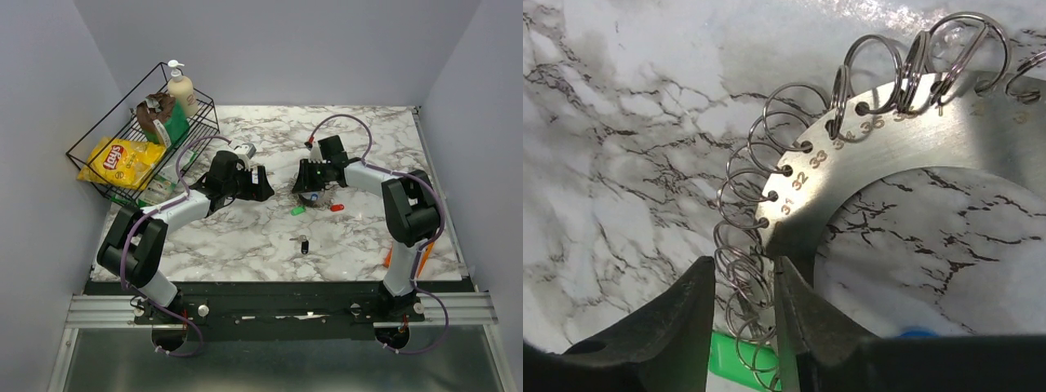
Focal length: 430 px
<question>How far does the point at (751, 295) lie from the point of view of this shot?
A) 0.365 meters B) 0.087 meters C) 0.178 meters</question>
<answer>C</answer>
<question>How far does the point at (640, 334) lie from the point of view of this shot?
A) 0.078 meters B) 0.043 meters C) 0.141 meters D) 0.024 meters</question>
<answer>A</answer>
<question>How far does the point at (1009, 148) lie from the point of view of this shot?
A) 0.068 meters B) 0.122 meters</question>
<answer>B</answer>
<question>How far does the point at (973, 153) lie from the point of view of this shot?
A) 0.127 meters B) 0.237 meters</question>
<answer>A</answer>
